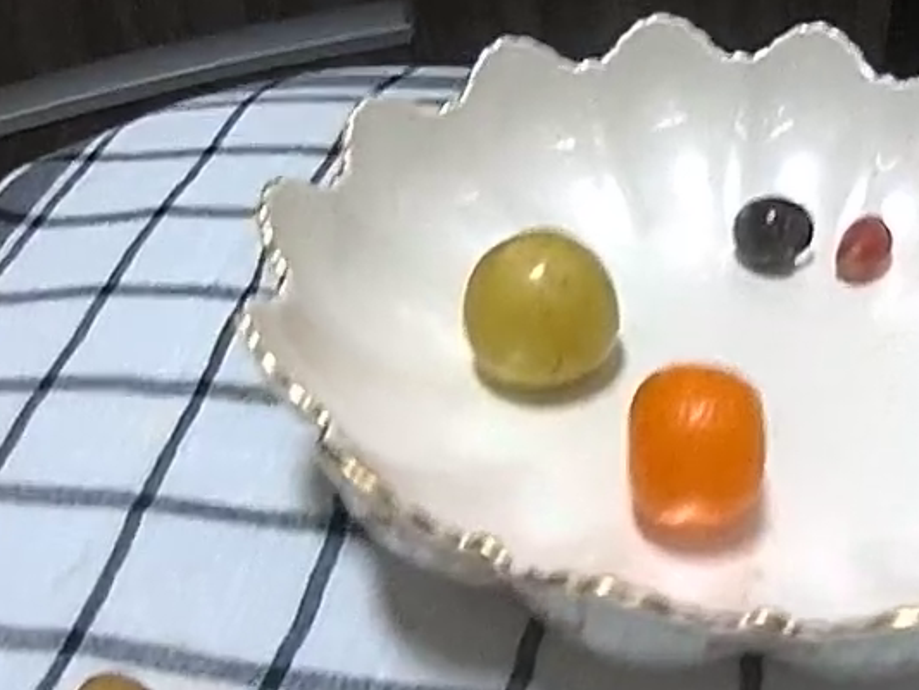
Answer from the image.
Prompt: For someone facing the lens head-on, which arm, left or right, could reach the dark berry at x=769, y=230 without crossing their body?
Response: left

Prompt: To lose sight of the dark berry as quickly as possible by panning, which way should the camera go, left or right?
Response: left

